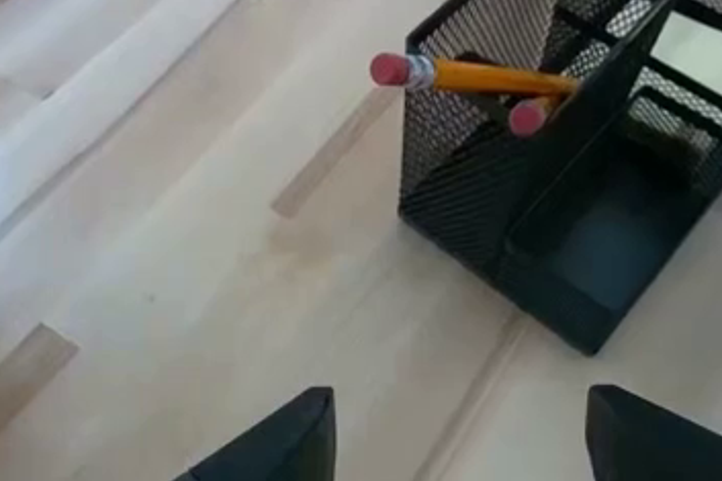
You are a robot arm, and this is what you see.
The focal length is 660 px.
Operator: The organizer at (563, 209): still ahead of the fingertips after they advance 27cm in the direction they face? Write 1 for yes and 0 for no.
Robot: 0
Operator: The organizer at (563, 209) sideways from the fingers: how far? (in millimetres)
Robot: From here, 61mm to the right.
